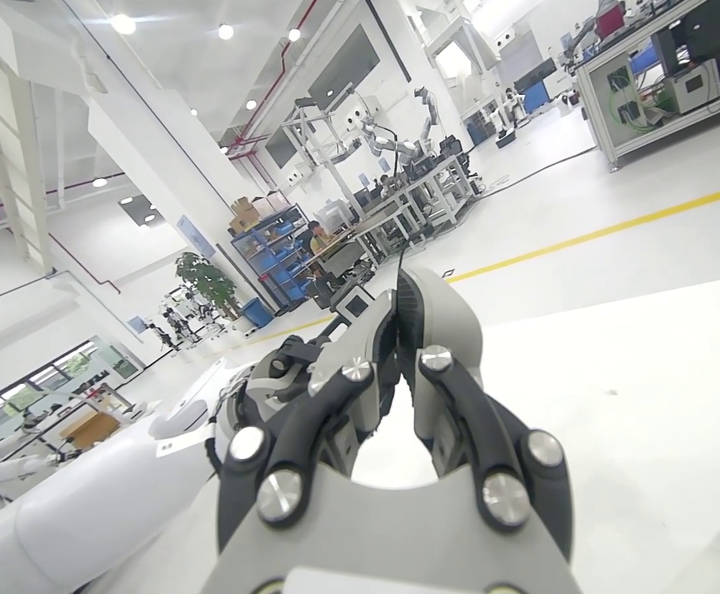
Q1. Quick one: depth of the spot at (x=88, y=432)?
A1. 2.4 m

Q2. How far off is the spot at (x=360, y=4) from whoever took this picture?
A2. 5.8 m

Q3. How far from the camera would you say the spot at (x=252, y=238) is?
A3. 4.9 m

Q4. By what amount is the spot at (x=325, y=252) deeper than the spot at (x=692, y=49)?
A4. 2.4 m

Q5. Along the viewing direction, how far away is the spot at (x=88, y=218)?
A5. 6.6 m

